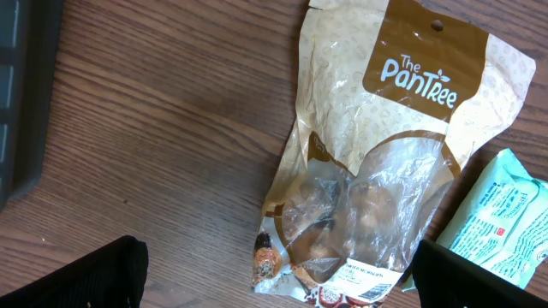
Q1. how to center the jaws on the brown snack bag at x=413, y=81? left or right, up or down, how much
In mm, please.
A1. Right 80 mm and up 40 mm

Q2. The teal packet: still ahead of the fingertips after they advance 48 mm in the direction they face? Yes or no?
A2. Yes

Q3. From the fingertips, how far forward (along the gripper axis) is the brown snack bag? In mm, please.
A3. 90 mm

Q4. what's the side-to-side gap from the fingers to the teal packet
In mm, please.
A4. Right 151 mm

